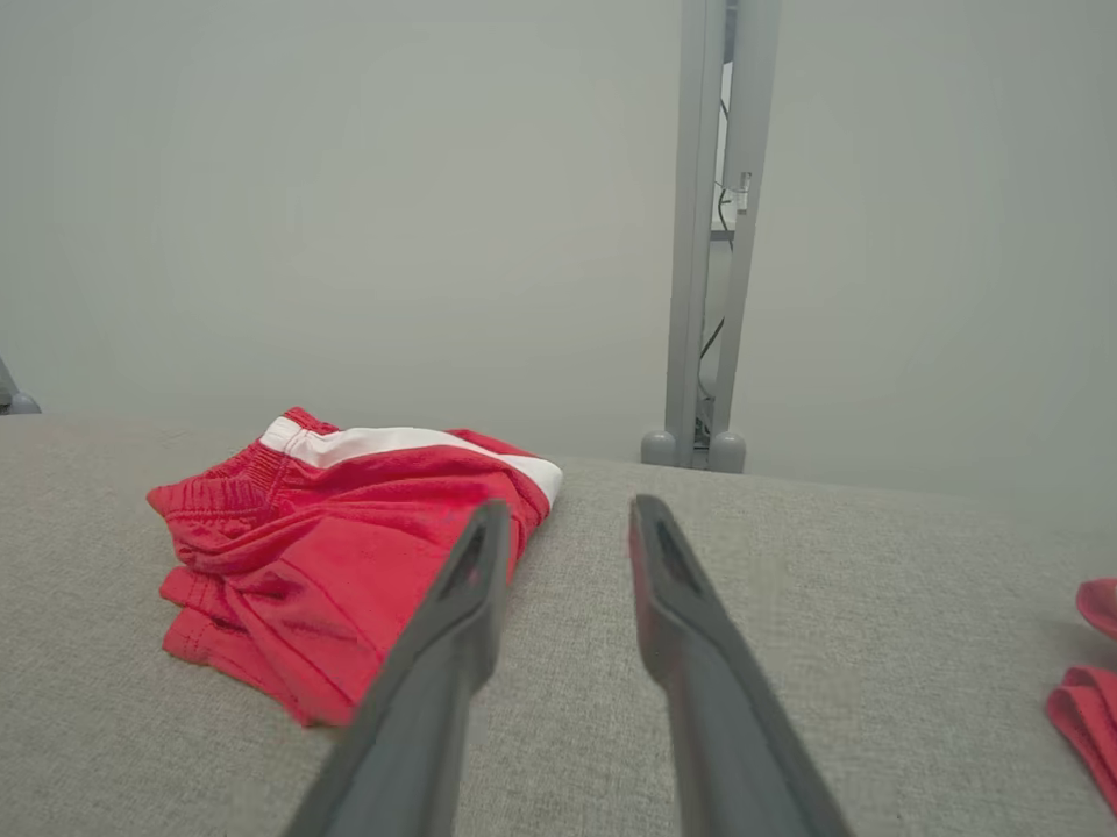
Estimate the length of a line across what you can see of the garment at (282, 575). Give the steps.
Real size: about 14.7 cm
Endpoints: (190, 661), (439, 431)
Size in the image = sqrt((439 - 190)^2 + (661 - 431)^2) = 339 px
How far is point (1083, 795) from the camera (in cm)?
16.7
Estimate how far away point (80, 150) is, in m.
0.618
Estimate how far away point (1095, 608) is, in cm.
21.1
